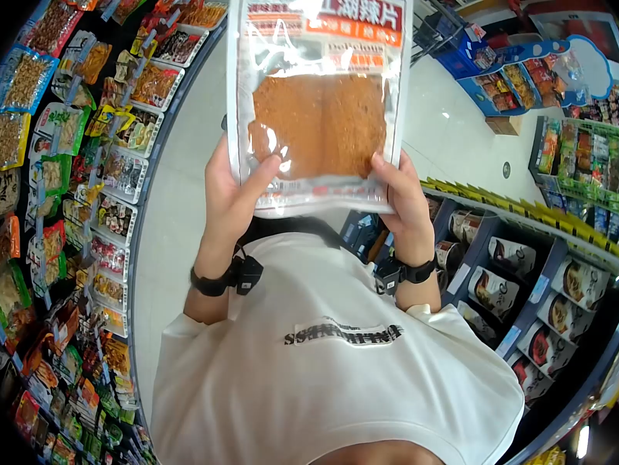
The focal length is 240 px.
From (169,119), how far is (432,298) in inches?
54.37

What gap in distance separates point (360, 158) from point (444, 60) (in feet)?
6.552

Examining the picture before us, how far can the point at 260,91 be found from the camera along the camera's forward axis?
0.194 metres

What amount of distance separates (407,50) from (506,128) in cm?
226.0

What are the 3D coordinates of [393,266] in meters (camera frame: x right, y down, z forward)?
(0.126, 0.051, 0.337)

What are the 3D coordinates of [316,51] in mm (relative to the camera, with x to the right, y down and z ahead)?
(5, -177, 183)

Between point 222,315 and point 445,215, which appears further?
point 445,215

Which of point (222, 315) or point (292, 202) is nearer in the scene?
point (292, 202)

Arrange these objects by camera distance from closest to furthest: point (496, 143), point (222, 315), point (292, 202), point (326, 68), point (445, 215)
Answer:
point (326, 68)
point (292, 202)
point (222, 315)
point (445, 215)
point (496, 143)

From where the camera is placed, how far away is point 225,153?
0.733 feet

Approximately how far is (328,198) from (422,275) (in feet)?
0.627

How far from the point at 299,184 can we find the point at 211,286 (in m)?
0.183

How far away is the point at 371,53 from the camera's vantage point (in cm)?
19.2

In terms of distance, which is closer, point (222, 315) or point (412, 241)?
point (412, 241)

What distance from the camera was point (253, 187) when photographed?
231 millimetres

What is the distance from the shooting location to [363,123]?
229 millimetres

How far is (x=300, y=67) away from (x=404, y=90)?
0.122 metres

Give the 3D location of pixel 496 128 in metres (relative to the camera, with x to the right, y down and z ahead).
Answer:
(1.783, -1.005, 1.591)

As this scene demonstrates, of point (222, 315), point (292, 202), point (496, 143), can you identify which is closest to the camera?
point (292, 202)

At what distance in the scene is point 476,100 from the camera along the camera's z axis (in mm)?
1470

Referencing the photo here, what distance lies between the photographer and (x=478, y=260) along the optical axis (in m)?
0.680

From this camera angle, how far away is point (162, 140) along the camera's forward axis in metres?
1.039

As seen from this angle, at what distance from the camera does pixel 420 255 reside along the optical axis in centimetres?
31.5
